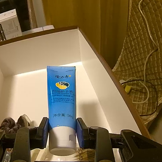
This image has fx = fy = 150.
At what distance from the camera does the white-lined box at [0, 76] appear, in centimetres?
39
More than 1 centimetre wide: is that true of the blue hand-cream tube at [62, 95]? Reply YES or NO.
YES
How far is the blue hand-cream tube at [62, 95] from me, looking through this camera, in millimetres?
156
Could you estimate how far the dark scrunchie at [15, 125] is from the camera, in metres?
0.27
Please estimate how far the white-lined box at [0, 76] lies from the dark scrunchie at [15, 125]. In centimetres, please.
18
